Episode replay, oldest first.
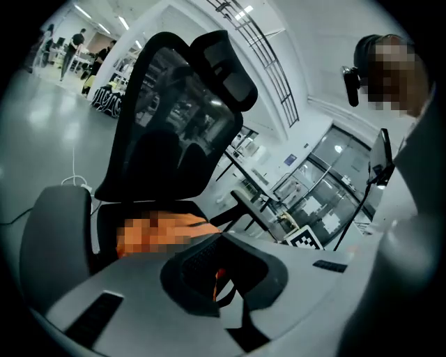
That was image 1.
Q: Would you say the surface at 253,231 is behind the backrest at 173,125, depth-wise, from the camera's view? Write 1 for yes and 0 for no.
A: 1
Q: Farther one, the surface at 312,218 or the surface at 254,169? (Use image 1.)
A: the surface at 254,169
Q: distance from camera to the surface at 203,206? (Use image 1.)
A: approx. 144 centimetres
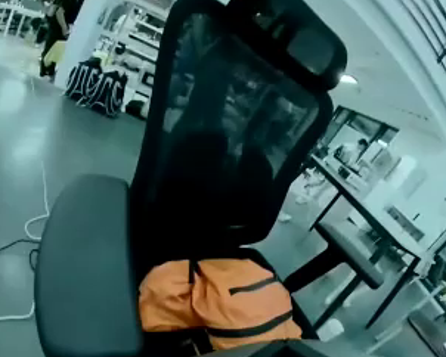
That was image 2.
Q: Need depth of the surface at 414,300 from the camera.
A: approx. 183 centimetres
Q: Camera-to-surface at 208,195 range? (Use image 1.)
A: approx. 177 centimetres
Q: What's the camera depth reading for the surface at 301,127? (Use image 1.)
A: approx. 351 centimetres
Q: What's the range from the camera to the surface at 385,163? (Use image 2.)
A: approx. 367 centimetres
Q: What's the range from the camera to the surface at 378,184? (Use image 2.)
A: approx. 367 centimetres
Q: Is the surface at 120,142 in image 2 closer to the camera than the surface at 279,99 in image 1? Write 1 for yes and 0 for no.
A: 1
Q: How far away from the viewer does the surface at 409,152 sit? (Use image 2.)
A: approx. 360 centimetres
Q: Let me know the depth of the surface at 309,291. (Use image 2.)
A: approx. 142 centimetres
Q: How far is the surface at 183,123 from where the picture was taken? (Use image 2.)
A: approx. 51 centimetres
